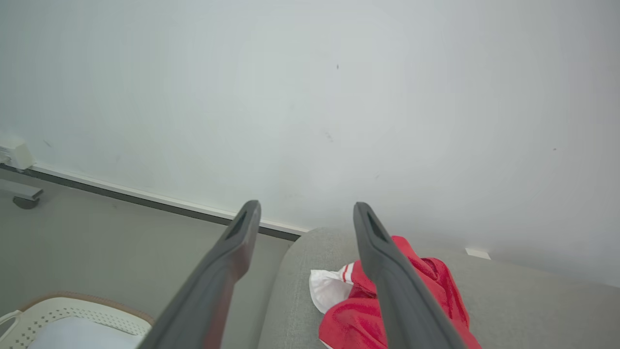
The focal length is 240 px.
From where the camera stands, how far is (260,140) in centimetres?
63.0

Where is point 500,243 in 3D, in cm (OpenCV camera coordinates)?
(61.5, 16.2, 73.1)

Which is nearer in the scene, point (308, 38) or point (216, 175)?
point (308, 38)

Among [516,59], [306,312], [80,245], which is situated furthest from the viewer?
[80,245]

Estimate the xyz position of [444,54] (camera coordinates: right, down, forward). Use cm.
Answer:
(26.9, -27.3, 45.2)

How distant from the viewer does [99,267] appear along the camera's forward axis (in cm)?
66.4

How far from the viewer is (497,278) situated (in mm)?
431

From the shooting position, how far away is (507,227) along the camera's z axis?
2.249ft

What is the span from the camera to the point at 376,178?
0.653 metres

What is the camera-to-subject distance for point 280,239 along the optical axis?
0.865 m

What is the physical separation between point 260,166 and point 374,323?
0.527 meters

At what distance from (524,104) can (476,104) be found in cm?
9.7

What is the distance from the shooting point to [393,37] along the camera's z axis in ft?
1.470

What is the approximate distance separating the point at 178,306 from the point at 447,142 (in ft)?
2.097

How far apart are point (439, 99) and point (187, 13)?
56.0 centimetres

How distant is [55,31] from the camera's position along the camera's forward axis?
0.519 meters

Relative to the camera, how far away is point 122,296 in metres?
0.622

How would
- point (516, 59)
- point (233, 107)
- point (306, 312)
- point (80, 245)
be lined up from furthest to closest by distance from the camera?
point (80, 245) > point (233, 107) > point (516, 59) > point (306, 312)

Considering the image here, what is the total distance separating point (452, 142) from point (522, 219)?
1.163 feet

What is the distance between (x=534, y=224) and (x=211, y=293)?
0.913m

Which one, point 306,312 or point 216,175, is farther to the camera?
point 216,175

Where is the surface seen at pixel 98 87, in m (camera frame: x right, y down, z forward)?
(-0.552, -0.277, 0.597)
